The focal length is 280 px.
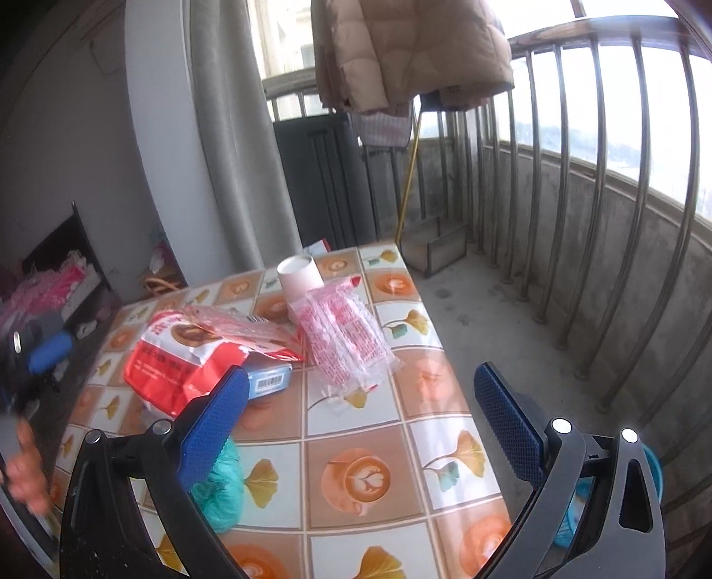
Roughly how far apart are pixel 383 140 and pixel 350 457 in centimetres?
129.0

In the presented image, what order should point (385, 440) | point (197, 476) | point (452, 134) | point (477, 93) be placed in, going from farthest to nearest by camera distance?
1. point (452, 134)
2. point (477, 93)
3. point (385, 440)
4. point (197, 476)

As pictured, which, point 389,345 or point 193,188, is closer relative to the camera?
point 389,345

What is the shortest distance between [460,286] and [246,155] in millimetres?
985

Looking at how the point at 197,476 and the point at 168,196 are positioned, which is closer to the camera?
the point at 197,476

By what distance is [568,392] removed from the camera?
61.0cm

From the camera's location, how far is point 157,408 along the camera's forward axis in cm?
18.0

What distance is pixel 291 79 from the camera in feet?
3.709

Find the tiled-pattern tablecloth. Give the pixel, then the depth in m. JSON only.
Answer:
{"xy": [364, 479], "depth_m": 0.196}

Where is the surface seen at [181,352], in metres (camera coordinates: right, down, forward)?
(-0.156, 0.055, 0.211)

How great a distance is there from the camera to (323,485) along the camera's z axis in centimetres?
19.6

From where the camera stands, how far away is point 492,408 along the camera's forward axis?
0.086 meters

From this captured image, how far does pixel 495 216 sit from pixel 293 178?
87.7 cm

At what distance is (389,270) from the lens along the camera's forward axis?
47.7cm

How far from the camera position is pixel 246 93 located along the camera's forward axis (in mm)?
721

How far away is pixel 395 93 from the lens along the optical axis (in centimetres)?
66.0

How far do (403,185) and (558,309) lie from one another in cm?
104.5

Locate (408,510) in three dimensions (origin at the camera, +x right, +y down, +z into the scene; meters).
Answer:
(0.039, 0.172, 0.166)
